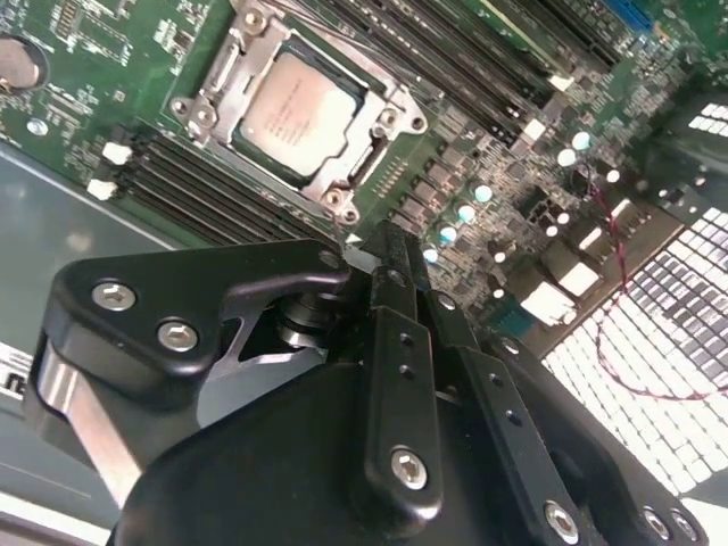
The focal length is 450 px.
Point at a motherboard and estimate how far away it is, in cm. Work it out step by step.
Location: (236, 122)
Edges: (39, 160), (635, 160)
Size in pixels = 635 − 39 = 596 px
Physical size ≈ 29.4 cm
Depth = focal length × physical size ÷ size in pixels = 450 × 29.4 ÷ 596 = 22.2 cm
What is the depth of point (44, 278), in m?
0.175
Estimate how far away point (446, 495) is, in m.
0.069
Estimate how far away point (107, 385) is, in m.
0.068
